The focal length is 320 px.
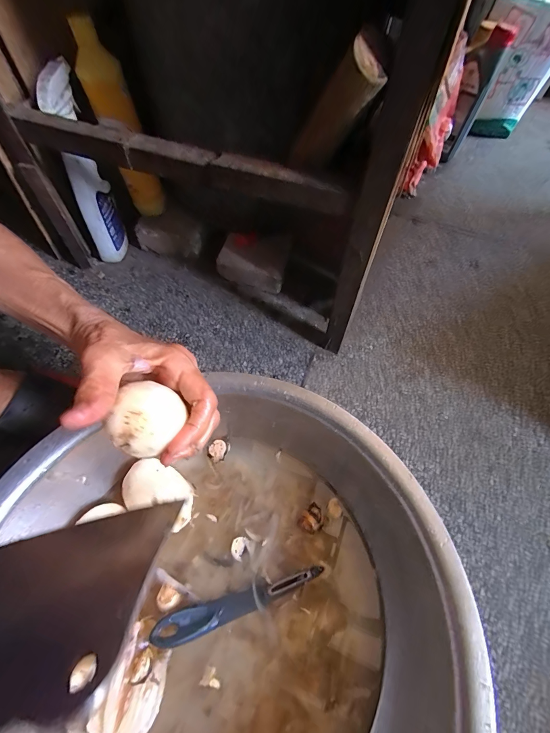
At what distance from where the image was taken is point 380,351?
52.5 cm

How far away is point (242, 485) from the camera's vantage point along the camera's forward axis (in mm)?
400

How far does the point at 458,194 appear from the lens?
811mm

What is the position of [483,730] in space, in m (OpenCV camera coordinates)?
(0.149, 0.259, 0.226)

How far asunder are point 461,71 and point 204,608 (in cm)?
114.8

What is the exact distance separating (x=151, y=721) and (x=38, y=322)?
36.9 centimetres

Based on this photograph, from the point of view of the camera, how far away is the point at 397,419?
1.546ft

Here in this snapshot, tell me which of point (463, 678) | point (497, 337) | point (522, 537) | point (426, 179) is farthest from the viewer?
point (426, 179)

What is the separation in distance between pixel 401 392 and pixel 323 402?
20.7cm

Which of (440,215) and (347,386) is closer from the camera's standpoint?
(347,386)

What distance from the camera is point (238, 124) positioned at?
447mm

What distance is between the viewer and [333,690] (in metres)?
0.304

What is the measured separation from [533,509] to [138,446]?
500 mm

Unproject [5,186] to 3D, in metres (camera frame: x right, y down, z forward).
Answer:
(-0.508, -0.339, 0.596)

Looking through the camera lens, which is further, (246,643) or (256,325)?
(256,325)

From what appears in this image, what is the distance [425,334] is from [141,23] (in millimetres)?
621

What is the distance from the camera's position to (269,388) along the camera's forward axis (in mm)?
351

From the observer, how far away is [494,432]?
1.543 feet

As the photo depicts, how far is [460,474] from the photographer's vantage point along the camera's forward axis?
1.429 feet

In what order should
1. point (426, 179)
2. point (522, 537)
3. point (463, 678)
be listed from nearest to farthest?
point (463, 678) < point (522, 537) < point (426, 179)

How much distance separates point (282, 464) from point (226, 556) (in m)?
0.122

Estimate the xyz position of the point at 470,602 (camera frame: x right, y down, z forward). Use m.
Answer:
(0.162, 0.196, 0.262)

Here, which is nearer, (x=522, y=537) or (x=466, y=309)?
(x=522, y=537)
